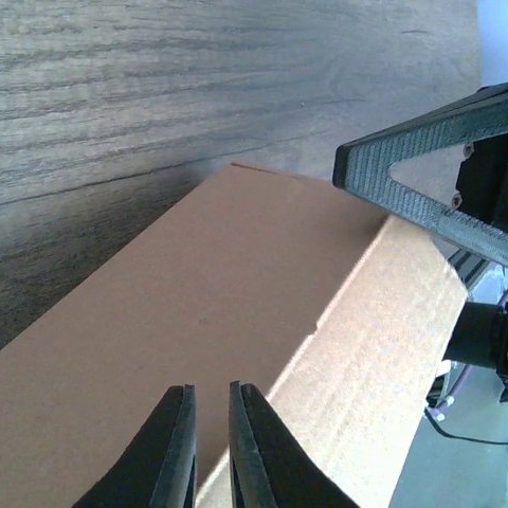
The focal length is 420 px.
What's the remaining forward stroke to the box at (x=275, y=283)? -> 2 in
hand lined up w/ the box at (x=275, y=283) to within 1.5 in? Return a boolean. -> true
